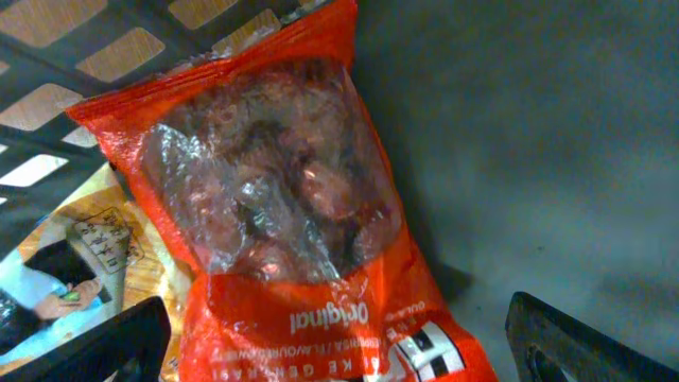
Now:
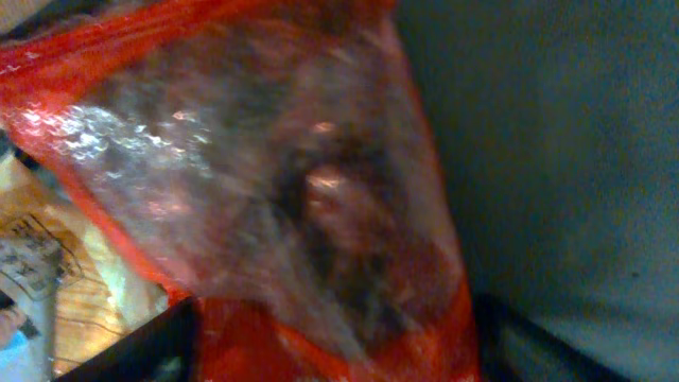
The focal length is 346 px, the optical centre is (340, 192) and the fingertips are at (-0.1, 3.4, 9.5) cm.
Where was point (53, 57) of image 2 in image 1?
[135, 99]
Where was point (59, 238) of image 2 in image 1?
[130, 226]
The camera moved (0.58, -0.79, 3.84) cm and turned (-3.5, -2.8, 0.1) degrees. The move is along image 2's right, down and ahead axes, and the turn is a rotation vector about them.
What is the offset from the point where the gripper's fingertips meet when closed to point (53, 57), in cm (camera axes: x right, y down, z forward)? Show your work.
Match in image 1: (135, 99)
Lens distortion: small
Without the rotation = (135, 99) rotated by (3.5, 2.8, -0.1) degrees = (154, 79)
Shift in x = 154 − 53 = 101 px
Pixels from centre = 154 − 340 = -186 px
Depth = (focal length × move right − pixels from centre × move ahead) ÷ shift = (346 × 0.58 − (-186) × 3.84) ÷ 101 = (200.68 − (-714.24)) ÷ 101 = 914.92 ÷ 101 = 9.1 cm
Right of the camera = (x − centre x) × depth ÷ focal length = (53 − 340) × 9.1 ÷ 346 = -7.5 cm
Down from the camera = (y − centre y) × depth ÷ focal length = (57 − 192) × 9.1 ÷ 346 = -3.6 cm
From the fingertips = (right, down, depth) − fingertips = (-7.5, -3.6, 9.1) − (-0.1, 3.4, 9.5) = (-7.4, -7.0, -0.4) cm
Would the fingertips close on that exact spot? no
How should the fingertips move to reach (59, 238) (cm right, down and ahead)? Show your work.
Match in image 1: (130, 226)
Lens distortion: small
Without the rotation = (130, 226) rotated by (3.5, 2.8, -0.1) degrees = (153, 204)
Shift in x = 153 − 59 = 94 px
Pixels from centre = 153 − 340 = -187 px
Depth = (focal length × move right − pixels from centre × move ahead) ÷ shift = (346 × 0.58 − (-187) × 3.84) ÷ 94 = (200.68 − (-718.08)) ÷ 94 = 918.76 ÷ 94 = 9.8 cm
Right of the camera ≈ -8.1 cm
Down from the camera ≈ 1.3 cm
From the fingertips = (right, down, depth) − fingertips = (-8.1, 1.3, 9.8) − (-0.1, 3.4, 9.5) = (-8.0, -2.1, 0.3) cm
Would the fingertips close on that exact spot? no
